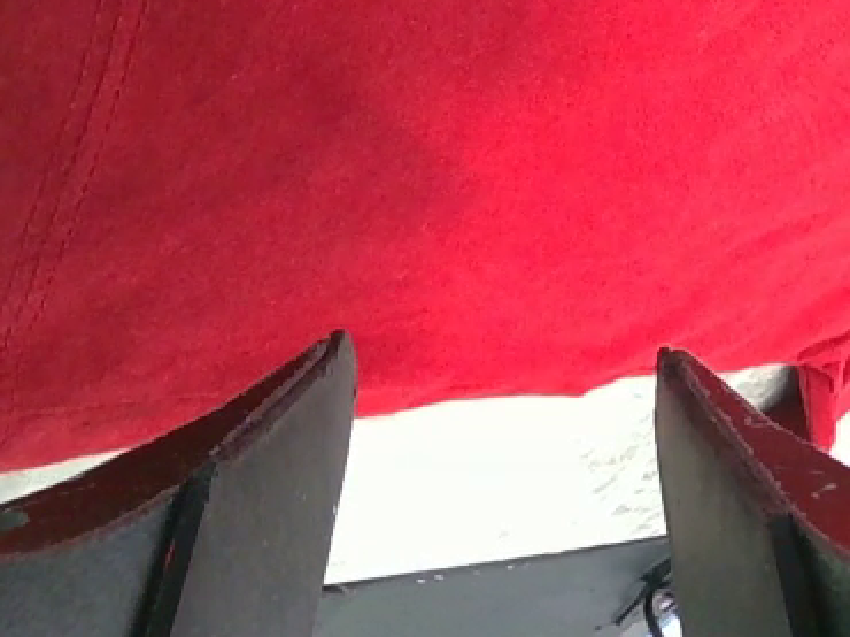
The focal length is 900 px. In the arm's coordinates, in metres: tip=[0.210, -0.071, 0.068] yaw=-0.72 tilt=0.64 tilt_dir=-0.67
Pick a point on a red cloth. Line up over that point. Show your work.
Red cloth: at (529, 44)
Going straight down, the gripper lands at: (334, 163)
Gap right in the image ~ 0.047 m
Gap up in the image ~ 0.010 m
Image right, in the arm's axes = (cos(yaw), sin(yaw)) = (cos(-0.72), sin(-0.72)) = (0.752, -0.659)
Image up, in the arm's axes = (-sin(yaw), cos(yaw)) = (0.659, 0.752)
Move = gap right * image right + gap up * image up = 0.047 * (0.752, -0.659) + 0.010 * (0.659, 0.752) = (0.042, -0.023) m
Goal = tip + move = (0.210, -0.071) + (0.042, -0.023) = (0.252, -0.094) m
Distance to move = sqrt(0.042**2 + (-0.023)**2) = 0.048 m
Already lined up (within 0.02 m)? 0.048 >= 0.02, so no
